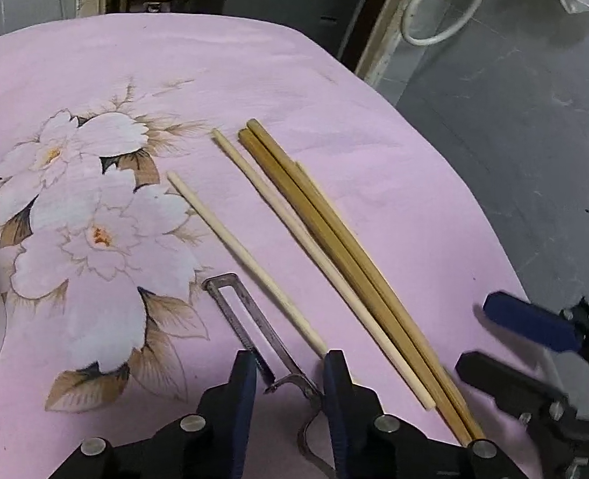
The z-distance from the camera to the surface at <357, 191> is 19.1cm.
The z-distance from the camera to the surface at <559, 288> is 54.1cm.
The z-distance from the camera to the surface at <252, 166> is 18.4cm.
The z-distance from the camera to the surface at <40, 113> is 16.7cm.
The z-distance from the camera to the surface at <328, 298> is 14.5cm.
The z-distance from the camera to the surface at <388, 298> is 14.8cm.
